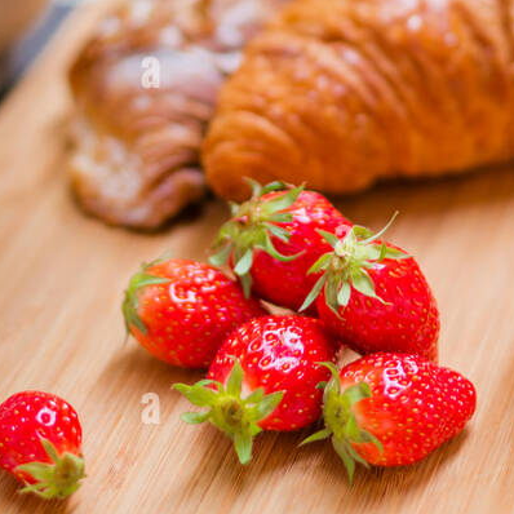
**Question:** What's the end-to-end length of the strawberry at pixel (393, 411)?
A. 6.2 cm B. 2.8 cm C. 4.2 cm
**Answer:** C.

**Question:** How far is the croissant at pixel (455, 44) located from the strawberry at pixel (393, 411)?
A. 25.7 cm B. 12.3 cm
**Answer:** B.

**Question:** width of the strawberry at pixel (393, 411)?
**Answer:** 2.7 cm

